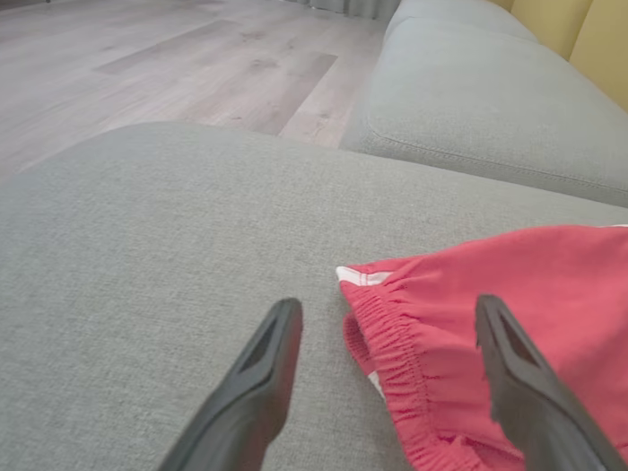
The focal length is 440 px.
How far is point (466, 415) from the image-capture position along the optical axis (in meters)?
0.159

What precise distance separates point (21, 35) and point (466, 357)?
2291mm

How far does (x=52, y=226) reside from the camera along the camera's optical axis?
0.305 metres

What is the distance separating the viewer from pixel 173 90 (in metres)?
1.609

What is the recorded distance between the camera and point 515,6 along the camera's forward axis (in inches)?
90.07

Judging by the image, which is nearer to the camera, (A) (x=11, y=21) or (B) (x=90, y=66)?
(B) (x=90, y=66)

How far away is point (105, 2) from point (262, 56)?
111.7 centimetres

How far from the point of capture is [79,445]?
0.595ft

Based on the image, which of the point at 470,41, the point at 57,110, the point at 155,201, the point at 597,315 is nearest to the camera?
the point at 597,315

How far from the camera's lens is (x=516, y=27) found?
167.5 cm

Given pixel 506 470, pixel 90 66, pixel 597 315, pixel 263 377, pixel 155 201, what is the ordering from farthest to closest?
pixel 90 66 → pixel 155 201 → pixel 597 315 → pixel 506 470 → pixel 263 377

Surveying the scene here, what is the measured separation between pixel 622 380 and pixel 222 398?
7.85 inches

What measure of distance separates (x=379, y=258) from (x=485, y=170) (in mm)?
367

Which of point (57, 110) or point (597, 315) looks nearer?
point (597, 315)

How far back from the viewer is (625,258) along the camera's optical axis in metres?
0.265

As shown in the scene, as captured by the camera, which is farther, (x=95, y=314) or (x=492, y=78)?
(x=492, y=78)

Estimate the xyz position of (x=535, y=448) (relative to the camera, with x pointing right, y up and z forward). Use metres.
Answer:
(0.037, -0.036, 0.066)

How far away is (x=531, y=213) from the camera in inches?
14.12

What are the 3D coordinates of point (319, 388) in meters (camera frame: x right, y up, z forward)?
(0.003, -0.072, 0.203)

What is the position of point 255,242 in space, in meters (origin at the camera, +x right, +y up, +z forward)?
(-0.036, -0.005, 0.291)

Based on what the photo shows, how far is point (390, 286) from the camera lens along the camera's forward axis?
194mm

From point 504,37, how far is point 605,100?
50.5 cm

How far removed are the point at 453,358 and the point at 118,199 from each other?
0.869 ft
